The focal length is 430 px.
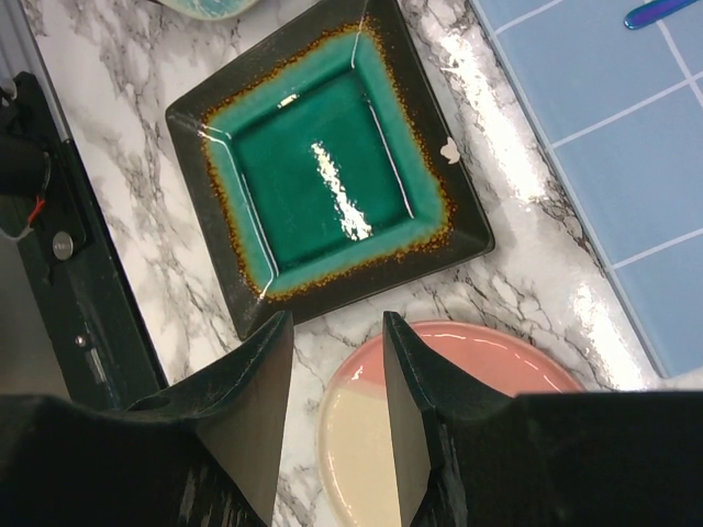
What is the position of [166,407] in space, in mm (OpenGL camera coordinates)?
(-31, -24, -71)

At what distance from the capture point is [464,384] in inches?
3.28

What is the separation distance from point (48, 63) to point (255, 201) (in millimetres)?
302

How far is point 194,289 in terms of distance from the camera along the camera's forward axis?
0.389 metres

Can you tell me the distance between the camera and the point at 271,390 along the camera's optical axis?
111 millimetres

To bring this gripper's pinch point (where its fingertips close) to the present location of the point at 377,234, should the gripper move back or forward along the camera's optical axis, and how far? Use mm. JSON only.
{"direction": "forward", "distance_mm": 159}

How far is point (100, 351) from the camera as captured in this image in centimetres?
44.0

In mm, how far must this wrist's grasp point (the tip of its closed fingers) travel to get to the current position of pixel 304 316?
176

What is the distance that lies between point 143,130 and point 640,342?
434mm

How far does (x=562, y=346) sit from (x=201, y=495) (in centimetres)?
26.8

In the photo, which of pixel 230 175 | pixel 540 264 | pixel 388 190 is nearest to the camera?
pixel 540 264

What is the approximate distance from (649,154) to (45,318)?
57.0 cm

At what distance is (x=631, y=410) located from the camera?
0.033 meters

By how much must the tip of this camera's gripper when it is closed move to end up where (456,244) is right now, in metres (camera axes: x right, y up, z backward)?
(0.072, 0.033, -0.129)

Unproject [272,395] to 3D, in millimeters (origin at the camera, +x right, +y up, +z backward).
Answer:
(-21, -34, -112)

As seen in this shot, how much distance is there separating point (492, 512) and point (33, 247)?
22.02 inches

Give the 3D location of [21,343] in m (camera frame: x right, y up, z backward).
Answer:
(-0.380, -0.088, -0.486)

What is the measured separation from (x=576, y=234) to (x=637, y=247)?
3.4 cm

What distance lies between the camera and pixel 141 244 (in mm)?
411

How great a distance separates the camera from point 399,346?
0.109m

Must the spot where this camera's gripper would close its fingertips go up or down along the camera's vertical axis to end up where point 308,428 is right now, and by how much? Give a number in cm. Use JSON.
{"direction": "down", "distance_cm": 11.5}

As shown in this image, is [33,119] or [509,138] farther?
[33,119]

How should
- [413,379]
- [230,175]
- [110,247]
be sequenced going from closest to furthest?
1. [413,379]
2. [230,175]
3. [110,247]

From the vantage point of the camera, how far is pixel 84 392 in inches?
17.73

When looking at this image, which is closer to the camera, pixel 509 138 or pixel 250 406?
pixel 250 406

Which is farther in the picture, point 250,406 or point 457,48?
point 457,48

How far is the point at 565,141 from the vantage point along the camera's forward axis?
0.266 m
